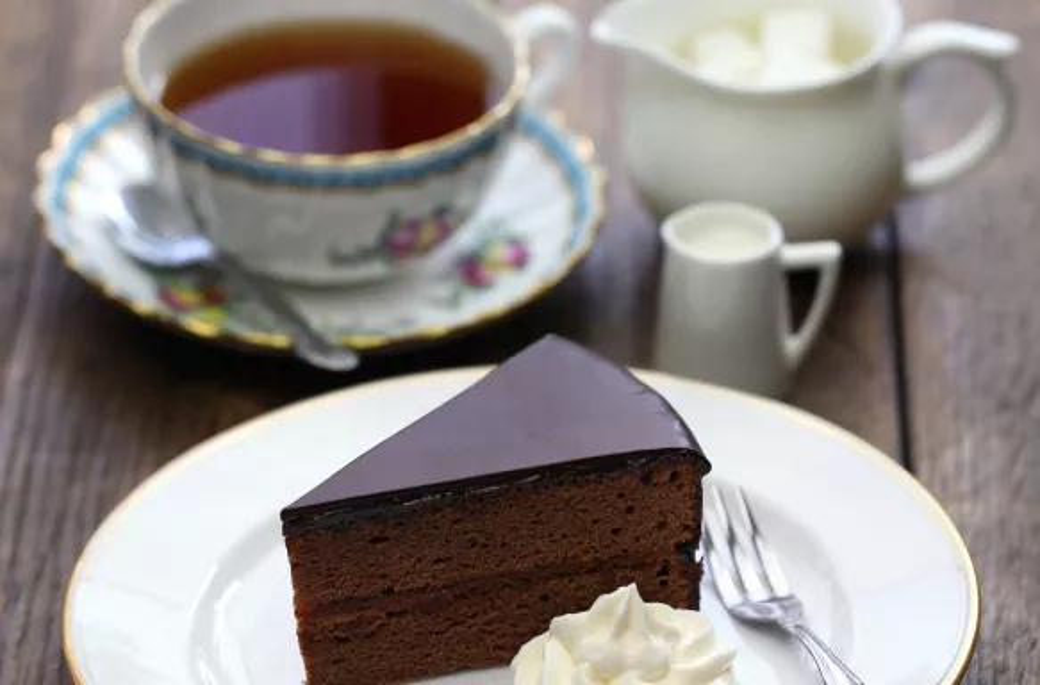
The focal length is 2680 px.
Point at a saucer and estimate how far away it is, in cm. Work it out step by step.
Pixel: (371, 314)
Opposite edges: (45, 229), (586, 250)
Apparent size = sqrt((586 - 45)**2 + (250 - 229)**2) = 541 px
Real size ~ 14.1 cm
Depth = focal length * real size / apparent size = 2680 * 14.1 / 541 = 69.8 cm
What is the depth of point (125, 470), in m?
0.643
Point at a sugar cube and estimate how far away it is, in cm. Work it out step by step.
Pixel: (798, 31)
Opposite edges: (762, 27), (832, 34)
Apparent size = sqrt((832 - 762)**2 + (34 - 27)**2) = 70 px
Real size ~ 1.8 cm
Depth = focal length * real size / apparent size = 2680 * 1.8 / 70 = 68.9 cm
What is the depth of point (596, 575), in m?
0.608
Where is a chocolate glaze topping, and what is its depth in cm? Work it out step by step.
Pixel: (507, 436)
Opposite edges: (282, 511), (660, 396)
Apparent size = sqrt((660 - 282)**2 + (511 - 396)**2) = 395 px
Real size ~ 8.7 cm
Depth = focal length * real size / apparent size = 2680 * 8.7 / 395 = 59.0 cm
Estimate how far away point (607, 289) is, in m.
0.699
